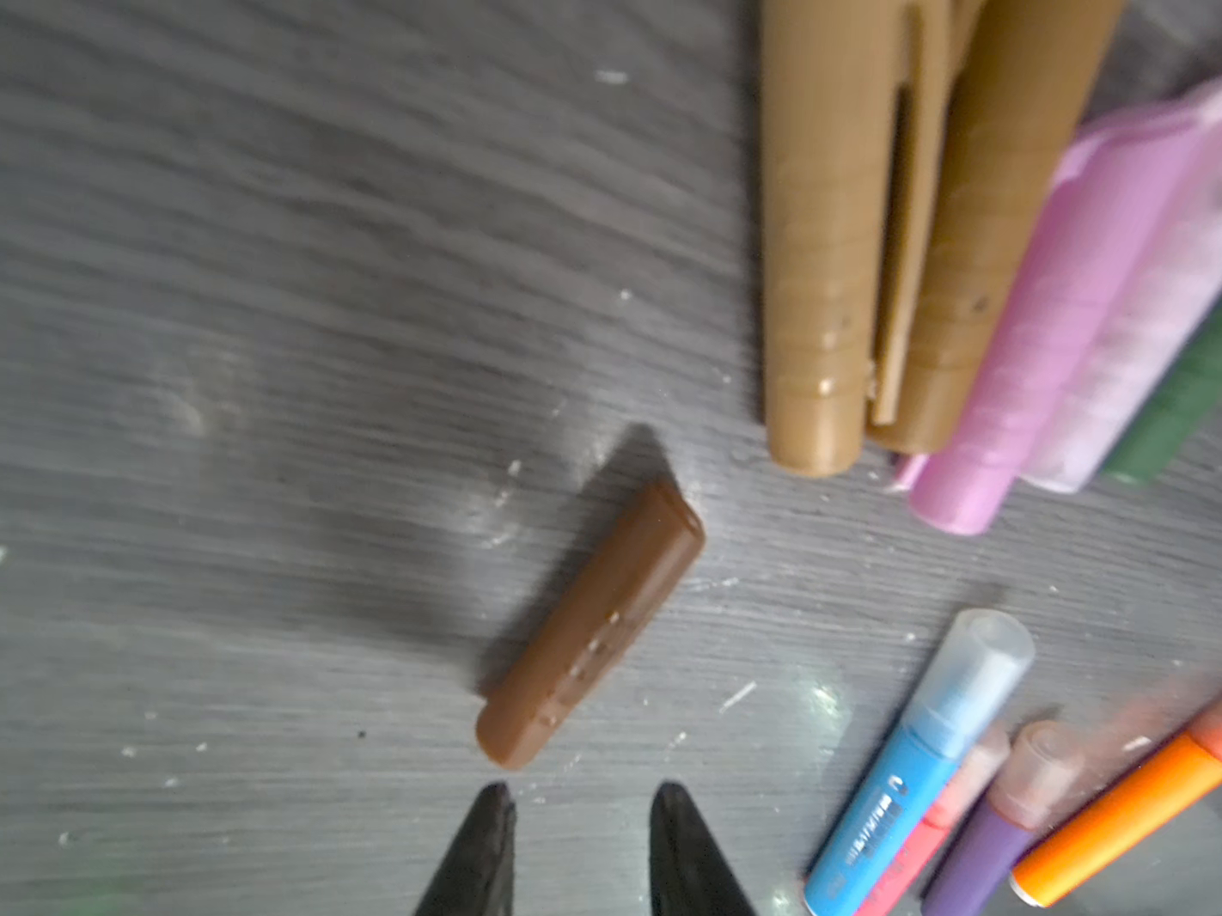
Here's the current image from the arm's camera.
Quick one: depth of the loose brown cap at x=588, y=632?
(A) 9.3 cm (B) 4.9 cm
A
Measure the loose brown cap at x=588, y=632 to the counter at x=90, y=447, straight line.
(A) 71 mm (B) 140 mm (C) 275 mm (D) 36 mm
A
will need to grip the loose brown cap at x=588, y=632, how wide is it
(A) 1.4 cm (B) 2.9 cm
A
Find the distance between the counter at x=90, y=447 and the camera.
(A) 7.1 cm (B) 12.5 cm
A
